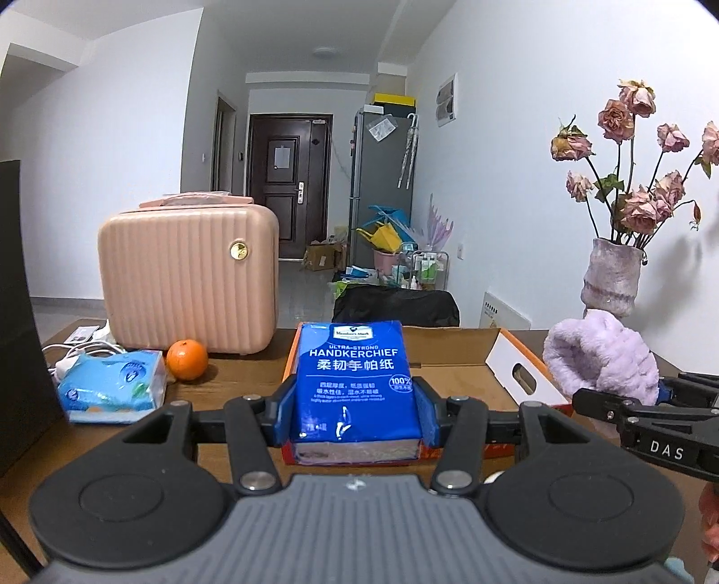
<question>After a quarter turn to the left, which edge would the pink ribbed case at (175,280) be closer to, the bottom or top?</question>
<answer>Bottom.</answer>
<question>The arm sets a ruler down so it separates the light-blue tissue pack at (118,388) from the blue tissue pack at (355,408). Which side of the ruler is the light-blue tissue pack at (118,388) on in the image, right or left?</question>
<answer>Left.</answer>
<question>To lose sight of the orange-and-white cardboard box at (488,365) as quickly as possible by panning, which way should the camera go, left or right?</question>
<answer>Left.</answer>
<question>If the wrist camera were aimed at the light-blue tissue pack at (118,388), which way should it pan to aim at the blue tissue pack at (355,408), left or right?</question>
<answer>Right.</answer>
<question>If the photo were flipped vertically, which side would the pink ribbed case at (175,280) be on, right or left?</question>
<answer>Left.</answer>
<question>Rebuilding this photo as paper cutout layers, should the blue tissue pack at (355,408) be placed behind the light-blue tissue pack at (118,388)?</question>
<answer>No.</answer>
